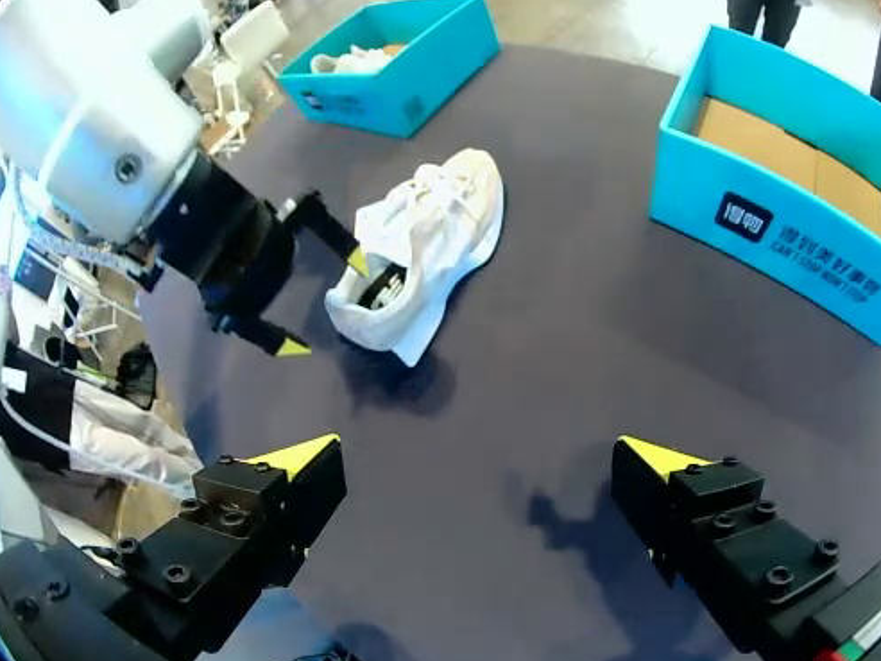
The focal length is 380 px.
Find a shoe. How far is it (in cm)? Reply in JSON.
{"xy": [432, 231], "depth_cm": 37.0}
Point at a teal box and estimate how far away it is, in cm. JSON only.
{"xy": [779, 249], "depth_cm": 29.8}
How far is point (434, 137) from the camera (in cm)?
57.2
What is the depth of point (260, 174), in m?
0.706
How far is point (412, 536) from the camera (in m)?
0.342
